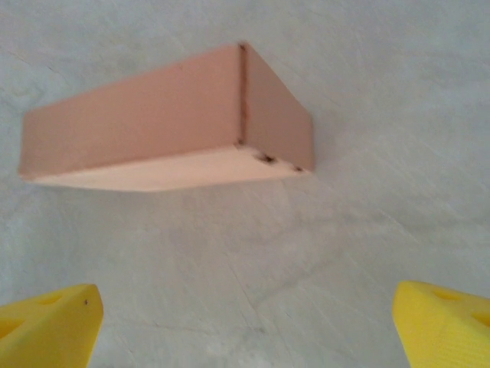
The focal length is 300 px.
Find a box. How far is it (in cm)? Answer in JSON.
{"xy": [210, 119], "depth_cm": 11.7}
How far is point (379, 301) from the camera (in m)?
0.177
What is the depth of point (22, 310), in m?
0.075
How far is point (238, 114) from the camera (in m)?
0.112
